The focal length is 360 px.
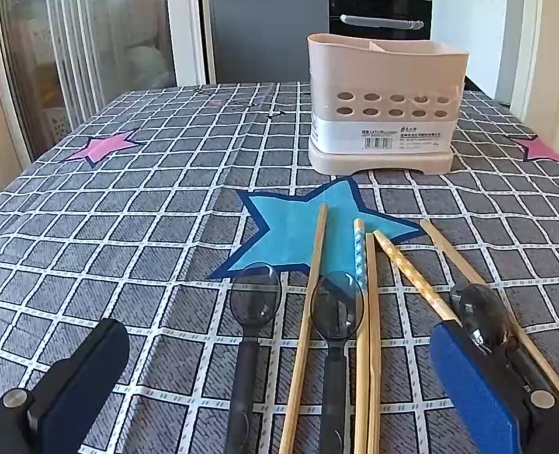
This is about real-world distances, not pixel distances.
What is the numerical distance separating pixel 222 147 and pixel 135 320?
25.5 centimetres

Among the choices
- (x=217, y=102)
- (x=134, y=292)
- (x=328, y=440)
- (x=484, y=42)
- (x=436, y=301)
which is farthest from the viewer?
(x=484, y=42)

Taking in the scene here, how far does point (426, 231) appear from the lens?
0.277m

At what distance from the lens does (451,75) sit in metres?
0.289

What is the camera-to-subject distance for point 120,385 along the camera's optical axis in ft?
0.581

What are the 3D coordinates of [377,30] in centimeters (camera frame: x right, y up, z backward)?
(54.8, 108.8, -174.1)

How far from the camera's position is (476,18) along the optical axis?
71.7cm

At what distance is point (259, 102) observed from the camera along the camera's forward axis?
0.557 meters

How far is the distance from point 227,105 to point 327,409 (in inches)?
19.41

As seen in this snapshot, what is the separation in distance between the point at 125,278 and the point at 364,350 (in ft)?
0.573

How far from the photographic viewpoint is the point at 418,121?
319mm

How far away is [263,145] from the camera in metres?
0.420

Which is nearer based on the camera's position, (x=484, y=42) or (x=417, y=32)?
(x=484, y=42)

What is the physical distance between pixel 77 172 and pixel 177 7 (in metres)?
0.421

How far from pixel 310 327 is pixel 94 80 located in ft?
2.763

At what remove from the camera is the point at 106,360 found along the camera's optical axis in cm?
8.6

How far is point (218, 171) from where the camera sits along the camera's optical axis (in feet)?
1.221

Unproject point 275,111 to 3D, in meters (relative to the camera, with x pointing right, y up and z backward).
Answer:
(-0.005, 0.171, -0.515)

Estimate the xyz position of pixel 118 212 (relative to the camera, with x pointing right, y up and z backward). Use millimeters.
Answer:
(-152, 13, -317)

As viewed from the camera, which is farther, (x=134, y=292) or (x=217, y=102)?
(x=217, y=102)

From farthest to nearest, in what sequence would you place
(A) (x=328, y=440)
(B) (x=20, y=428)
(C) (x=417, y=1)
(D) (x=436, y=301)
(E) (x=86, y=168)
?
1. (C) (x=417, y=1)
2. (E) (x=86, y=168)
3. (D) (x=436, y=301)
4. (A) (x=328, y=440)
5. (B) (x=20, y=428)

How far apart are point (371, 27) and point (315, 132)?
1754 millimetres

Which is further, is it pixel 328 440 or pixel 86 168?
pixel 86 168
